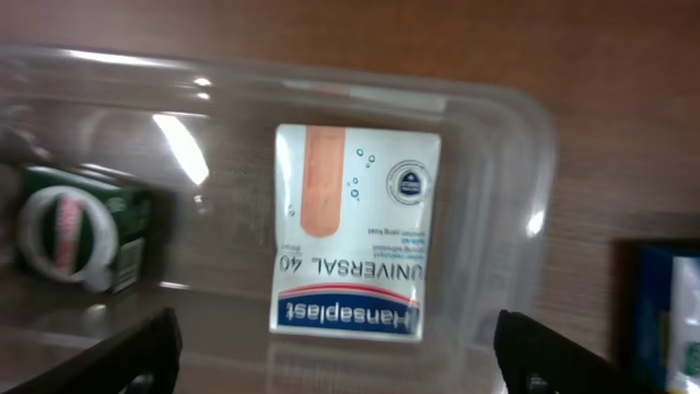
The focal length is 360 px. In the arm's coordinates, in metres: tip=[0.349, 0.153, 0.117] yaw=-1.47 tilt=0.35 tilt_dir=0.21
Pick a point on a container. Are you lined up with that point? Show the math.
Container: at (85, 97)
Where the gripper would land: (353, 250)
Offset right in the picture ≈ -0.174 m
Offset up in the picture ≈ 0.085 m
Picture right, in the arm's axes = (cos(yaw), sin(yaw)) = (cos(-1.47), sin(-1.47)) = (0.101, -0.995)
Picture up, in the arm's axes = (-sin(yaw), cos(yaw)) = (0.995, 0.101)
Move = offset right · picture right + offset up · picture up = -0.174 · (0.101, -0.995) + 0.085 · (0.995, 0.101) = (0.067, 0.182) m
Target = tip + move = (0.349, 0.153) + (0.067, 0.182) = (0.416, 0.335) m
Distance to move = √(0.067² + 0.182²) = 0.194 m
Lined up (within 0.02 m)? 0.194 ≥ 0.02, so no
